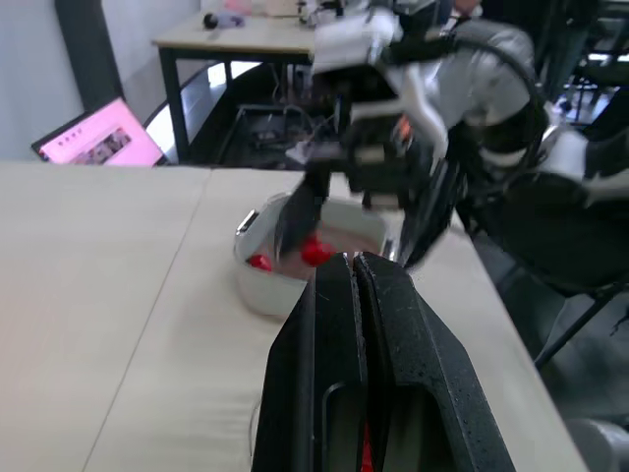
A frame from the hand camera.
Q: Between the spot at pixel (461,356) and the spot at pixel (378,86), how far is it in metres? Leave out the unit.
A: 0.177
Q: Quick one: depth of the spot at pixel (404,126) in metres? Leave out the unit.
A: 0.221
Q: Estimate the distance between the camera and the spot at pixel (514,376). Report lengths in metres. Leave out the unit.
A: 0.372
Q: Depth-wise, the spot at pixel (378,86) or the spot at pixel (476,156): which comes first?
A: spot at pixel (378,86)
